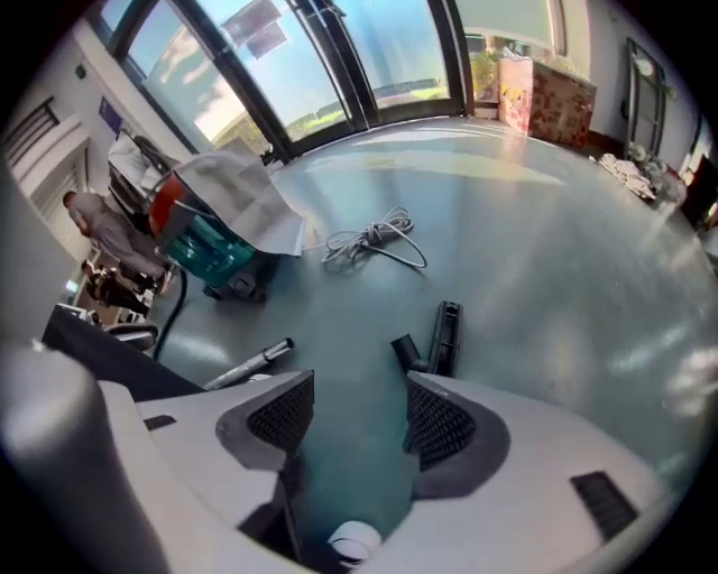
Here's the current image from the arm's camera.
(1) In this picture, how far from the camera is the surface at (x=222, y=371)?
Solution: Looks like 42.9 centimeters.
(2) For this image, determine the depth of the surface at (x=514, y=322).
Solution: It's about 26.2 centimeters away.
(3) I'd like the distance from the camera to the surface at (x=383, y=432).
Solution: 24.9 centimeters, roughly.
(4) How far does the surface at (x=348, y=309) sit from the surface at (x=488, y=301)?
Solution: Straight line: 31.1 centimeters.
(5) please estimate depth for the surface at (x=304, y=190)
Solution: I'd say 84.7 centimeters.
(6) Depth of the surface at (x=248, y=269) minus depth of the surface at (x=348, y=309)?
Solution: About 8.2 centimeters.
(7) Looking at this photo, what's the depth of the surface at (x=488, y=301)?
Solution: About 30.1 centimeters from the camera.
